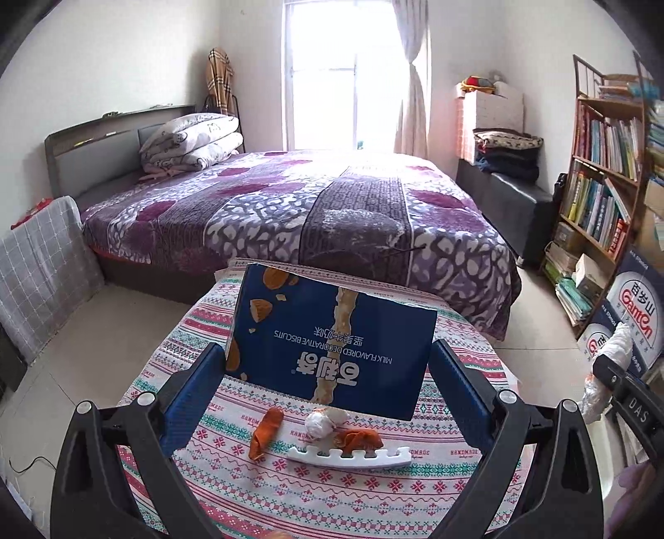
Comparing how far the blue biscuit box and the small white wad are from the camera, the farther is the small white wad.
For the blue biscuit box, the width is 52 mm.
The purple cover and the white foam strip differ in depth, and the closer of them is the white foam strip.
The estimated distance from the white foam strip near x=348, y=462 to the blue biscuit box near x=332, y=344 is 229 mm.
